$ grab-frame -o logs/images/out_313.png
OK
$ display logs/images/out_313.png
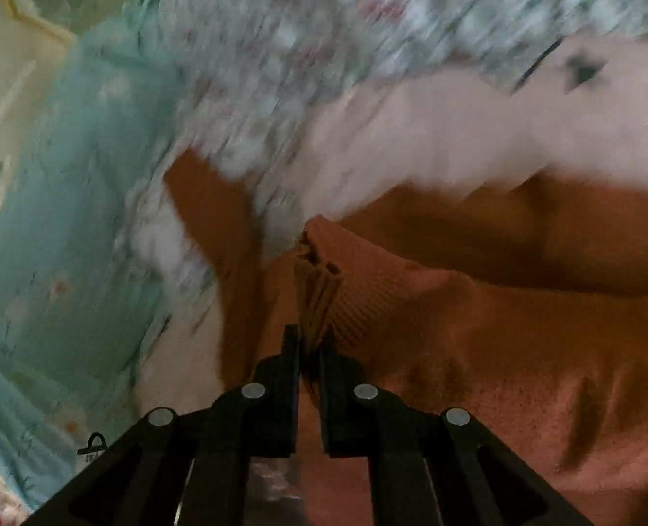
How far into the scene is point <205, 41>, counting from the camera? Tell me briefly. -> Looking through the camera, point <205, 41> is about 357 mm away.
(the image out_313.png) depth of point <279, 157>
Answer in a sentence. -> Seen from the camera, point <279, 157> lies at a depth of 424 mm.
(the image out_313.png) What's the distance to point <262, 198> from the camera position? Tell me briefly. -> Point <262, 198> is at a depth of 429 mm.
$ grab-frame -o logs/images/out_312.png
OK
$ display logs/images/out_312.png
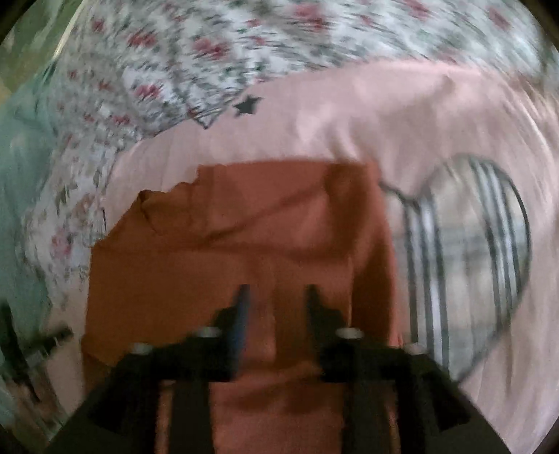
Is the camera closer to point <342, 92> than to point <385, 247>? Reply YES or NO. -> NO
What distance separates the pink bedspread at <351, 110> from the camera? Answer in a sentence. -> The pink bedspread at <351, 110> appears at a camera distance of 210 mm.
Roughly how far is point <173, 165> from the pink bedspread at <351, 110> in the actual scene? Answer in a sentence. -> Between point <173, 165> and the pink bedspread at <351, 110>, the distance is 257 mm.
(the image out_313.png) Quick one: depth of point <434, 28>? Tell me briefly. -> Point <434, 28> appears at a camera distance of 219 mm.
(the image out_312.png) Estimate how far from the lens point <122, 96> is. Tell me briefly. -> Point <122, 96> appears at a camera distance of 276 mm.
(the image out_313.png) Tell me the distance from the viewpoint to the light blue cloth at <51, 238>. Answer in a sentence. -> The z-distance from the camera to the light blue cloth at <51, 238> is 344 mm.
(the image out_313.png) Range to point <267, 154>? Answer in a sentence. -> The distance between the camera and point <267, 154> comes out to 425 mm.
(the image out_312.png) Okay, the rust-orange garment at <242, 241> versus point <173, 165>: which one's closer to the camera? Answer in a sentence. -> Between the rust-orange garment at <242, 241> and point <173, 165>, the lens is nearest to the rust-orange garment at <242, 241>.
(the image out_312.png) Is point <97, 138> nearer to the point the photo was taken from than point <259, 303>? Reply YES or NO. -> NO
